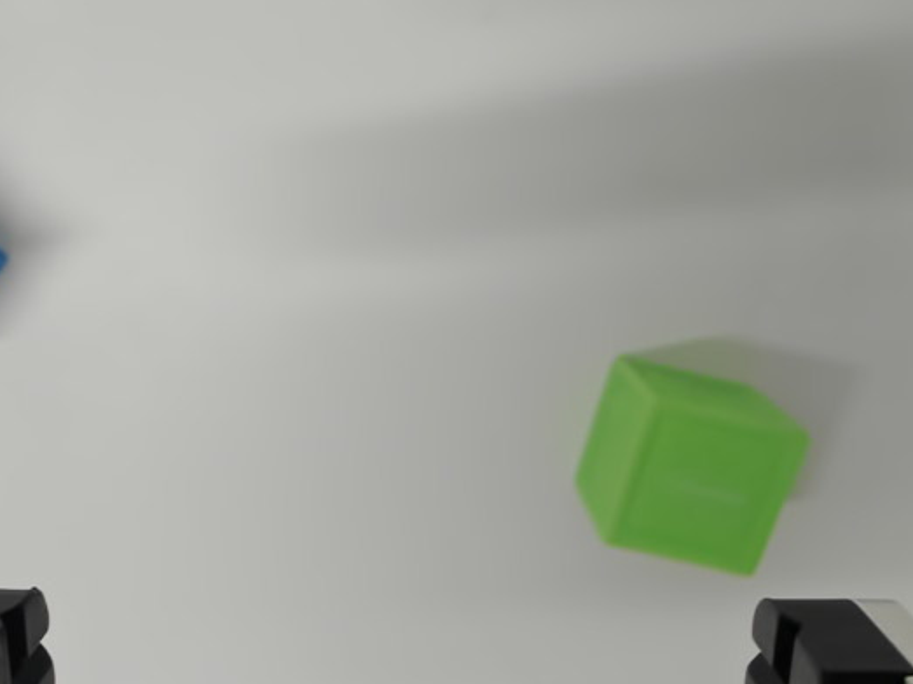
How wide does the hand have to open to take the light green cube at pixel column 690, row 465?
Something like 2.9in.
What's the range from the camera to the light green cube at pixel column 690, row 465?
The camera is 11.6in from the light green cube at pixel column 690, row 465.
